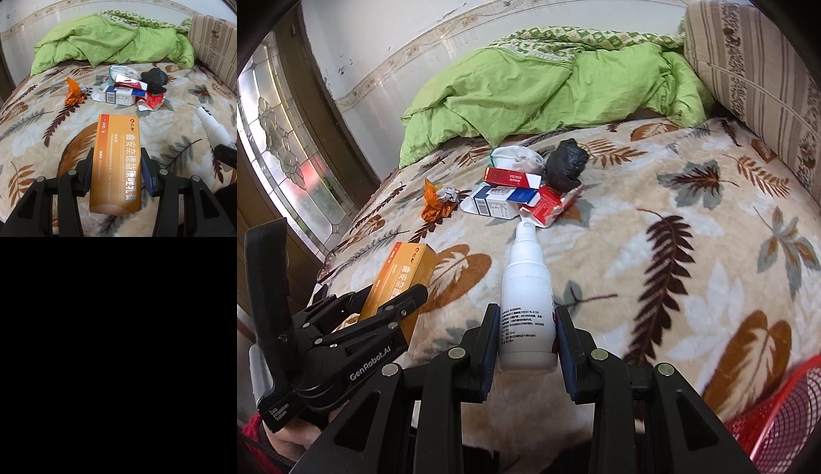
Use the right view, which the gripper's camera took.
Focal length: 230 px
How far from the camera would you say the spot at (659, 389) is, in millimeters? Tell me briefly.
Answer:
The spot at (659, 389) appears at a camera distance of 53 mm.
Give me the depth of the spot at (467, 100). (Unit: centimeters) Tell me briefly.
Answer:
The z-distance from the camera to the spot at (467, 100) is 54.6 cm.
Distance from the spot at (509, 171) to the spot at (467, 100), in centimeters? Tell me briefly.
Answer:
Measured in 3D, the distance from the spot at (467, 100) to the spot at (509, 171) is 39.8 cm.
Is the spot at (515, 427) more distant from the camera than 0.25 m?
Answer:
No.
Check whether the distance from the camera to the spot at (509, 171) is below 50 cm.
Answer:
Yes.
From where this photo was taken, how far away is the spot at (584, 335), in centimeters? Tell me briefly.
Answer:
The spot at (584, 335) sits 9.1 cm from the camera.
